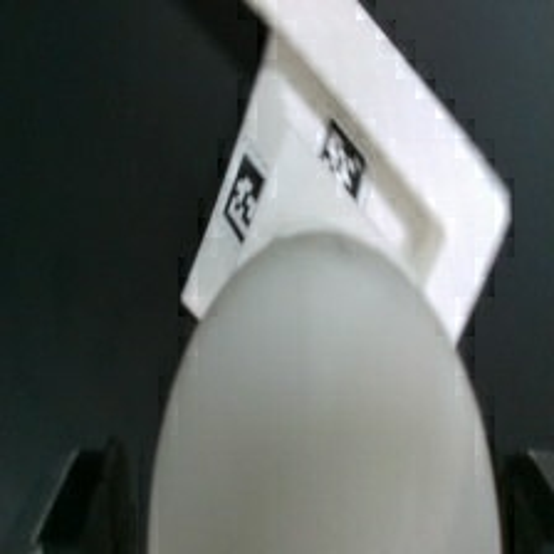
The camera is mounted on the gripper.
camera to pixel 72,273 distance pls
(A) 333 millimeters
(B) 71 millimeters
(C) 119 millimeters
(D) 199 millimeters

D

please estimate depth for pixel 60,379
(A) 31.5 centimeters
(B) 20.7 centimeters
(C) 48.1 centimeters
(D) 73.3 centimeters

B

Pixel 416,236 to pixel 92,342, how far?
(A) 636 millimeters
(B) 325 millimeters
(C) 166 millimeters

C

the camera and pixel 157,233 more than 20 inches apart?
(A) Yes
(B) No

B

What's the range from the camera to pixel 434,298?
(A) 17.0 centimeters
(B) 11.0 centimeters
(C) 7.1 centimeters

A

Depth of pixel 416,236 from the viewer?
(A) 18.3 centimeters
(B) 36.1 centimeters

A

